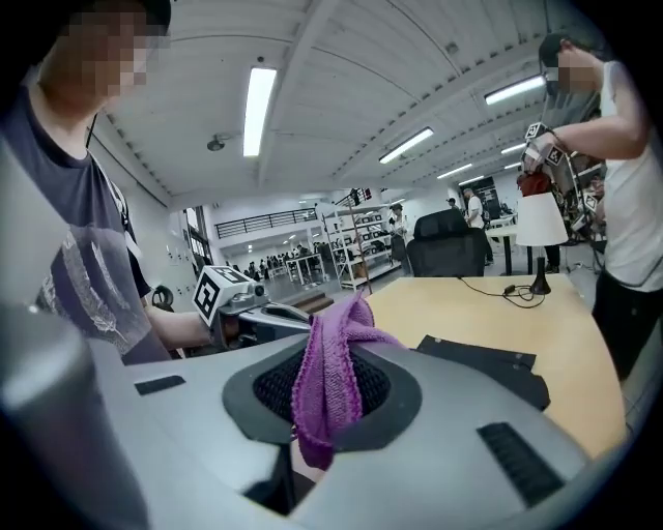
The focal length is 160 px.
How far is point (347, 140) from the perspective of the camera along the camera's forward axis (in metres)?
2.41

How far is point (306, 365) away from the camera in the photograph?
0.259 feet

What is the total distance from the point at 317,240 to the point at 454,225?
3.97 m

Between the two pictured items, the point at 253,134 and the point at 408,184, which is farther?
the point at 408,184

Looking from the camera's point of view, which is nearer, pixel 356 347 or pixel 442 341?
pixel 356 347

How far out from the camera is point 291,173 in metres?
3.08

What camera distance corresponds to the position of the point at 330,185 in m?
3.75

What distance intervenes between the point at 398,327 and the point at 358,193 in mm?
4688

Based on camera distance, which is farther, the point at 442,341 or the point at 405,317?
the point at 405,317

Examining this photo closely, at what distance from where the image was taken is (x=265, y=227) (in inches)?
163.36

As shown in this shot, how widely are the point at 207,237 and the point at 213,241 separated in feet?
0.71

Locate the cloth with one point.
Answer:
(325, 378)

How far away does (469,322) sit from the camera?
393mm

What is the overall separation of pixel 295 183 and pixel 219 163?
173.4 centimetres

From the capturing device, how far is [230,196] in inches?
108.19

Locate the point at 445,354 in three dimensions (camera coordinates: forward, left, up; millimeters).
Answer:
(313, -301, -241)

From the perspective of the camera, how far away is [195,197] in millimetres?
2399

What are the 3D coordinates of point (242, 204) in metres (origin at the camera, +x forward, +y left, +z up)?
(3.858, 2.373, 1.568)
